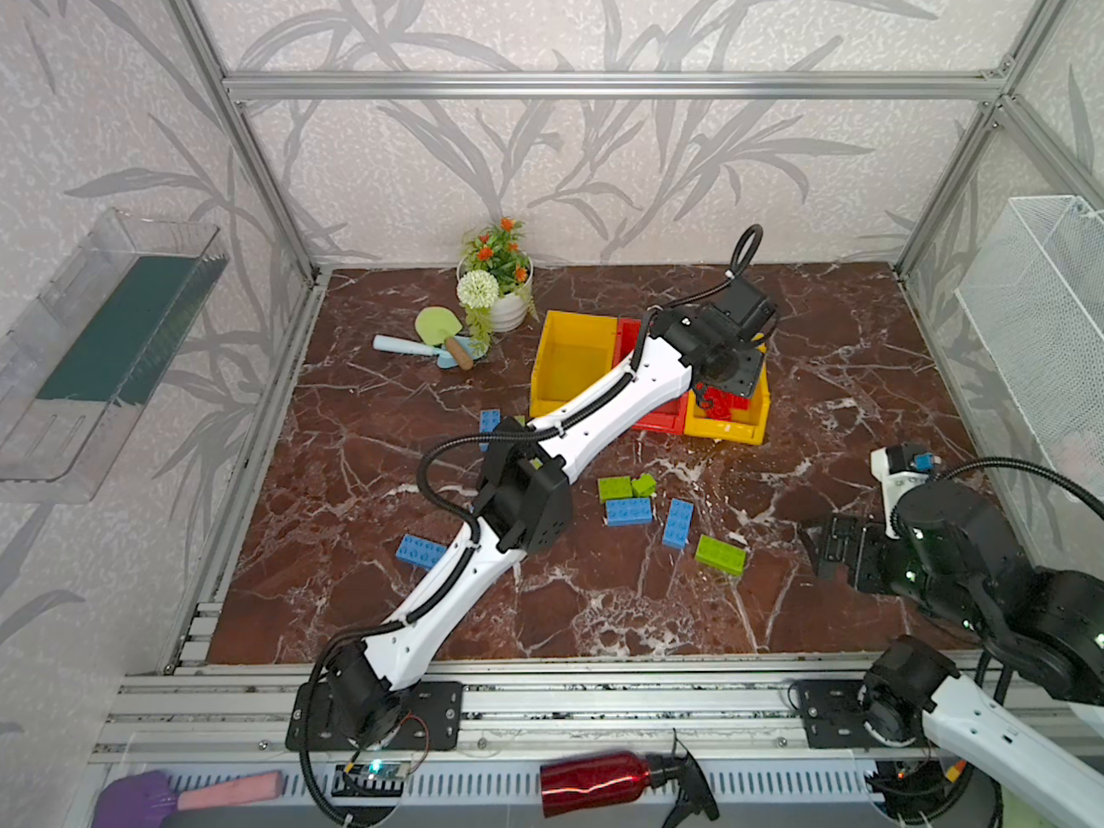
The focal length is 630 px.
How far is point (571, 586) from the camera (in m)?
0.856
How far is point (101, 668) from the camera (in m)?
0.748
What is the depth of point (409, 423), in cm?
101.7
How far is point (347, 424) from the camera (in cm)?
101.7
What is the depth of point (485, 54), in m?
0.944
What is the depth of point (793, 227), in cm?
121.2
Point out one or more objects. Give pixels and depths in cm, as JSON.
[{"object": "green toy shovel", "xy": [436, 327], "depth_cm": 113.9}, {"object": "blue brick", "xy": [623, 512], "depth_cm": 90.5}, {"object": "red spray bottle", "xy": [636, 774], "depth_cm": 68.1}, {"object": "potted plant orange flowers", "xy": [495, 281], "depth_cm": 101.0}, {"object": "green brick", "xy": [724, 558], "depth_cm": 85.9}, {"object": "blue brick upright", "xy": [678, 519], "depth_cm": 89.7}]
